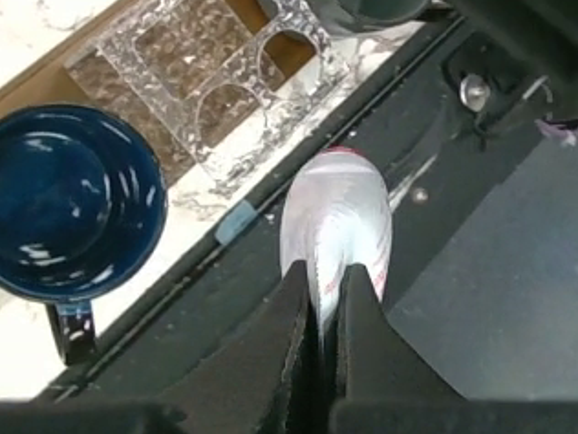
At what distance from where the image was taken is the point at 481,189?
577 millimetres

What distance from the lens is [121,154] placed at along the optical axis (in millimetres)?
356

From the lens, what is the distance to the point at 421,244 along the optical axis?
0.552 m

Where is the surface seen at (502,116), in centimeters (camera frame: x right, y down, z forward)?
(17.7, -8.4, 57.8)

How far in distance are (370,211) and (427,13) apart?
33.6 centimetres

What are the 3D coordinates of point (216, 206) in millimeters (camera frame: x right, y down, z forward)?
(-46, -8, 477)

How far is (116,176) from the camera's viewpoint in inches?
14.82

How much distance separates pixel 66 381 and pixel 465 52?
0.374 metres

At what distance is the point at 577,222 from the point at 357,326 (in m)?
0.581

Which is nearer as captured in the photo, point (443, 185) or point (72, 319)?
point (72, 319)

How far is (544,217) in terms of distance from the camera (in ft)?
2.008

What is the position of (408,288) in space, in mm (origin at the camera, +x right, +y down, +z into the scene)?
(93, 54, 548)

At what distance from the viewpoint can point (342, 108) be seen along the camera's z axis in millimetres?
518

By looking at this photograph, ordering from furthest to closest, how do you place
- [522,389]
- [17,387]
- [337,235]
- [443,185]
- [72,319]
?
[522,389] > [443,185] > [17,387] > [72,319] > [337,235]

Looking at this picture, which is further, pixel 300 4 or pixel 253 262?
pixel 253 262

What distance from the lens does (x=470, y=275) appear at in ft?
1.890

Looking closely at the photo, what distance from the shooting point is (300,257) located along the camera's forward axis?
14.7 cm

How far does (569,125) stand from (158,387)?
1.353 feet

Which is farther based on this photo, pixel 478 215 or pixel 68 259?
pixel 478 215

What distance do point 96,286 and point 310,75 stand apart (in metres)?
0.213

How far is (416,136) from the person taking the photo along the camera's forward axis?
1.799 feet

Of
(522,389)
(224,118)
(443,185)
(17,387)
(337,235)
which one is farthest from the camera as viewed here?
(522,389)

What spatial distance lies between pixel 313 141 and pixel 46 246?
0.198 meters
